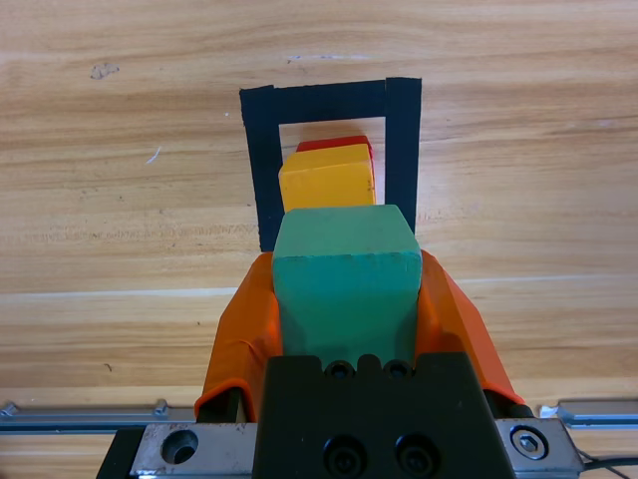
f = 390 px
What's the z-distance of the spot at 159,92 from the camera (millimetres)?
225 mm.
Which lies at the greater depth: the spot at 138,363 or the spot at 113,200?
The spot at 138,363.
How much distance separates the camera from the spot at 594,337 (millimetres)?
284 mm.
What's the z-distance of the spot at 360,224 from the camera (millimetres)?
124 mm.
